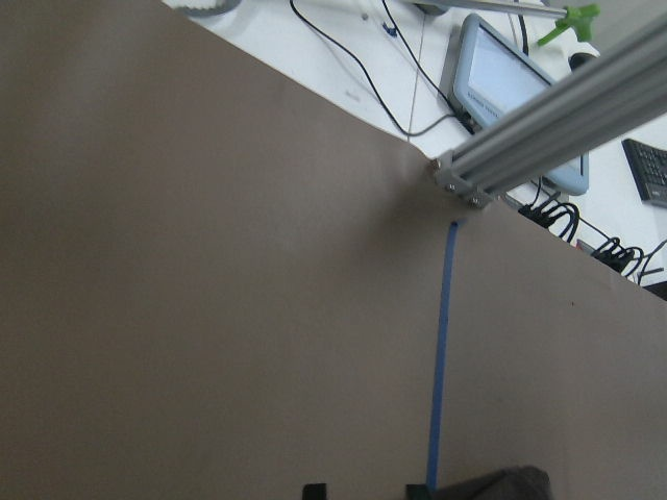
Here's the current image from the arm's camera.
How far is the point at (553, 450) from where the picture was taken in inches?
16.2
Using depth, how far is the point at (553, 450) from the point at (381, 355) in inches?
7.5
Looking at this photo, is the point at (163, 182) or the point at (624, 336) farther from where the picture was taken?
point at (624, 336)
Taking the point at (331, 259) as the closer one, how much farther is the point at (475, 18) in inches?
13.7
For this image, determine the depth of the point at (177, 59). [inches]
13.1
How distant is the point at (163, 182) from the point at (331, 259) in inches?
4.9
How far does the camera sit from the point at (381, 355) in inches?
13.7
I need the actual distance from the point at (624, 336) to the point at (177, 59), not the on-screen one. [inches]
19.9
